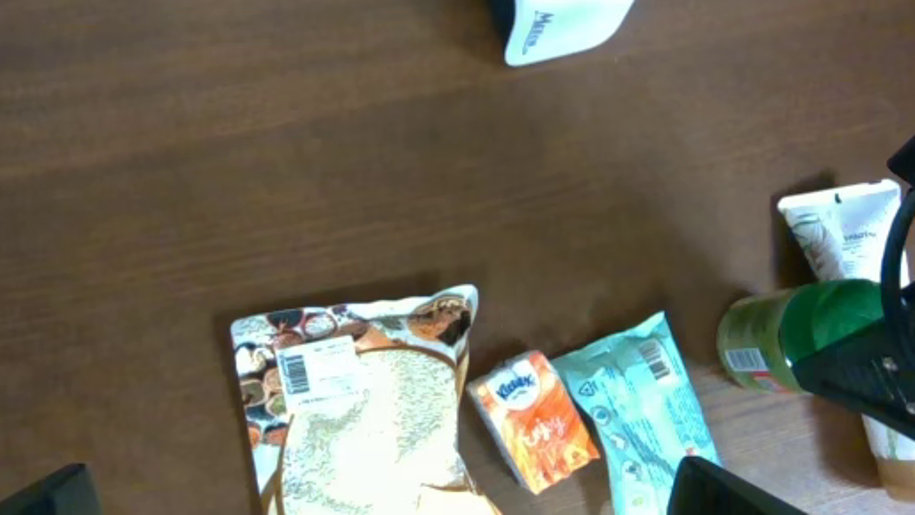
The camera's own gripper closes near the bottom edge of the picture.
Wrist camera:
sideways move to the barcode seen at (745, 359) - right 22.9 centimeters
the printed white label seen at (318, 366) offset left or right of the fingertips - left 4.3 centimeters
approach-axis distance from the fingertips to the barcode seen at (745, 359) - 24.0 centimeters
depth to the printed white label seen at (318, 366) - 35.7 centimeters
